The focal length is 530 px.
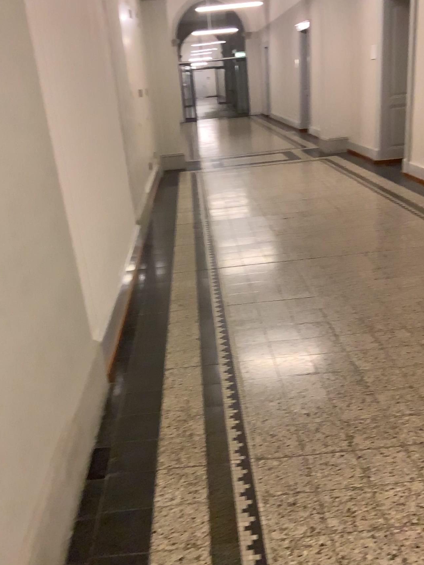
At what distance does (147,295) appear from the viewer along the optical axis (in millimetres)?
3929

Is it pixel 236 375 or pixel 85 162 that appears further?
pixel 85 162

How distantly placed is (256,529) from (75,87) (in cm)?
229

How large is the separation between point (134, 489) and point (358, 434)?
0.95m

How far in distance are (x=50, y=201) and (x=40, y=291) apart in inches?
17.6

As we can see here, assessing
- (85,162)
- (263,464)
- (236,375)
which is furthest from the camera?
(85,162)

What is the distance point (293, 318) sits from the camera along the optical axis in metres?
3.34

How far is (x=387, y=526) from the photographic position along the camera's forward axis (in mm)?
1766

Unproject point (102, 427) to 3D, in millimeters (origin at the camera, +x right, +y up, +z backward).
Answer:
(-495, -655, -2393)

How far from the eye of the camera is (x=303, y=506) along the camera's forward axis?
188 centimetres

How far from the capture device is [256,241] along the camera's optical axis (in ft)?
16.0

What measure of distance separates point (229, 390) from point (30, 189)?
4.49 ft

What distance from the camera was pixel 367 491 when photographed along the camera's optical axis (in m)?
1.92

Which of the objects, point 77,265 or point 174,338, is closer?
point 77,265

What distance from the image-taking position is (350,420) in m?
2.33

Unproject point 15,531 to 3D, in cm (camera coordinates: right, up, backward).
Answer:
(-52, -66, -141)

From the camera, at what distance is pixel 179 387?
2.69m

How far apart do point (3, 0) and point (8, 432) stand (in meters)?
1.39

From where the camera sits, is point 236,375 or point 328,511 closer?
point 328,511

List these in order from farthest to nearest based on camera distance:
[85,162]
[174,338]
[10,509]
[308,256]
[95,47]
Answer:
[308,256] > [95,47] > [174,338] > [85,162] > [10,509]

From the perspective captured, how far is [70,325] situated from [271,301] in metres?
1.72

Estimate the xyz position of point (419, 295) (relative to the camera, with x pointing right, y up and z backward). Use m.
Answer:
(1.37, -0.09, -3.47)

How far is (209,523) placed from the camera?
6.06 ft
